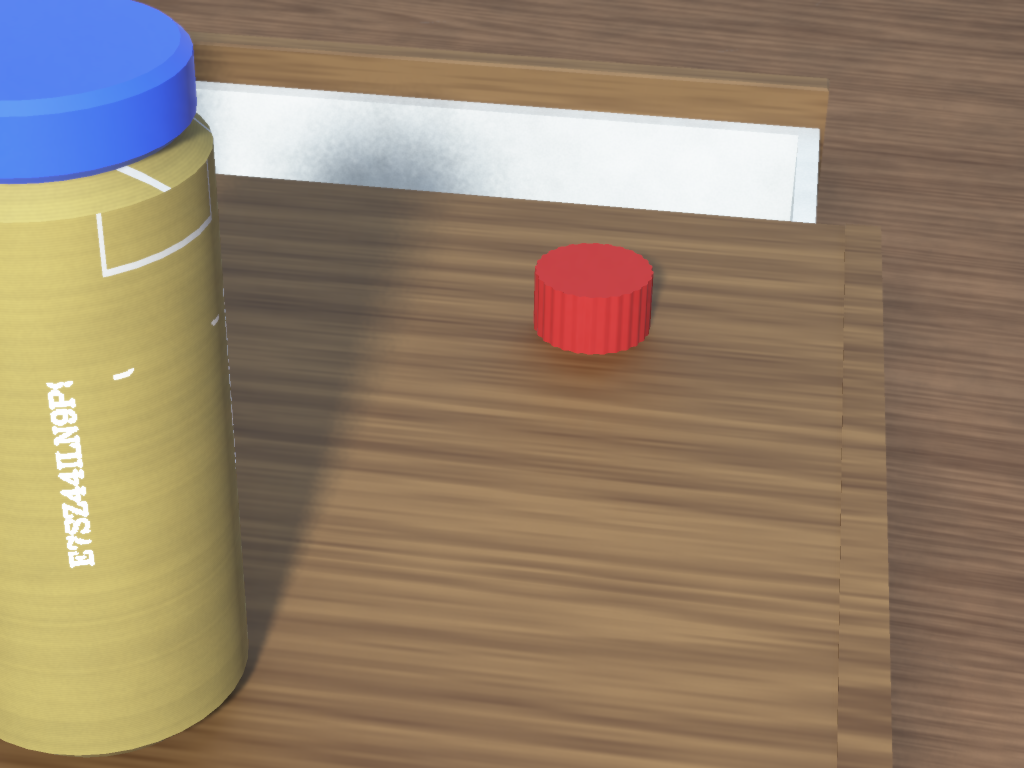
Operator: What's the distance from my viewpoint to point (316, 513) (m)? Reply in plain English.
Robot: It's 0.463 m away.
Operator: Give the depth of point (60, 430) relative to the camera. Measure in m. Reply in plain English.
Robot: The camera is 0.340 m from point (60, 430).
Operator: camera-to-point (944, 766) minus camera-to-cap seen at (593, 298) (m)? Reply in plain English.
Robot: Roughly 0.495 m.
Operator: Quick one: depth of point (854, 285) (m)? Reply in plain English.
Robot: Around 0.567 m.
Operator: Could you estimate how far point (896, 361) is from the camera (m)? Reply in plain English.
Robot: It's 1.381 m away.
